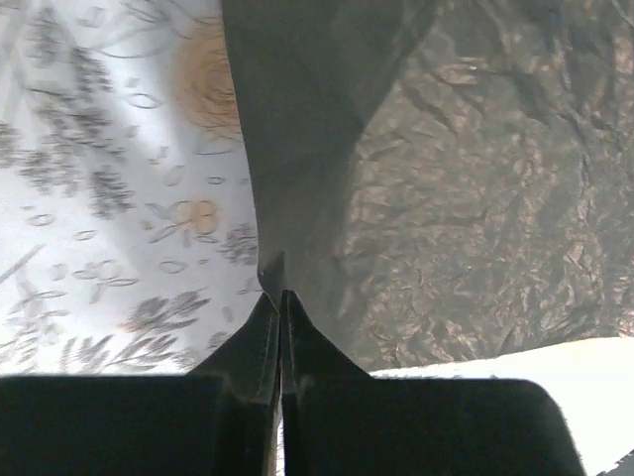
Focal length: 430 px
I want to know how far the paper at (481, 178) is from the camera.
Answer:
198 mm
Which one's nearer, pixel (61, 319) or pixel (596, 20)?
Answer:
pixel (61, 319)
Report the depth value at pixel (74, 280).
Answer:
157 mm
At what distance from the camera does pixel (453, 119) appear?
Answer:
184 mm
